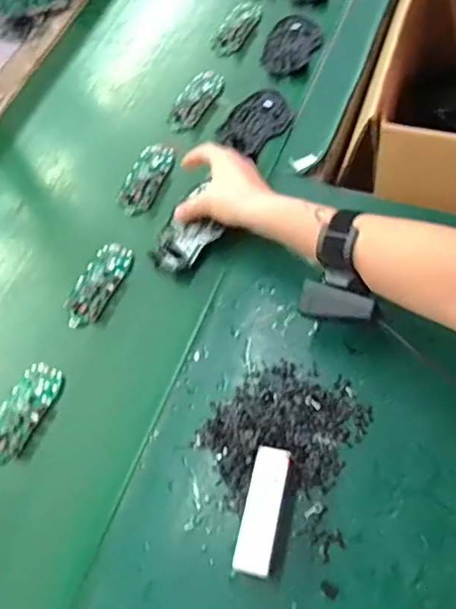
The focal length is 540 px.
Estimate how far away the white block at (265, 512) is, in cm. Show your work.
Opposite edges: (274, 447), (248, 574)
Actual size ≈ 10.7 cm
Size in pixels = √((274 − 248)² + (574 − 447)²) = 130 px
Distance from the camera = focal length × actual size / size in pixels = 540 × 10.7 / 130 = 44.4 cm
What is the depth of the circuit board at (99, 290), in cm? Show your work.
Opposite edges: (123, 245), (70, 328)
Actual size ≈ 10.6 cm
Size in pixels = √((123 − 70)² + (328 − 245)²) = 98 px
Distance from the camera = focal length × actual size / size in pixels = 540 × 10.6 / 98 = 58.4 cm
